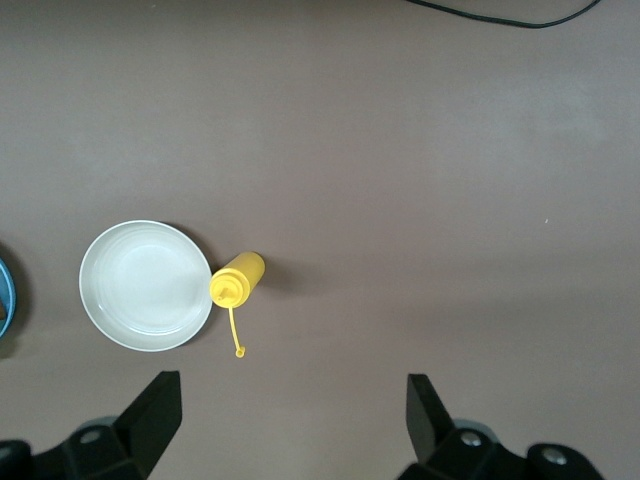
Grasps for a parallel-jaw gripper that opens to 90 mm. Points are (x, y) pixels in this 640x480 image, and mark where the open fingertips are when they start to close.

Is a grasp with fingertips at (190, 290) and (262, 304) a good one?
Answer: Yes

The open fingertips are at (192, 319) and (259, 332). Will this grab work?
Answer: No

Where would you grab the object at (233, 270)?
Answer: [[195, 304], [262, 278]]

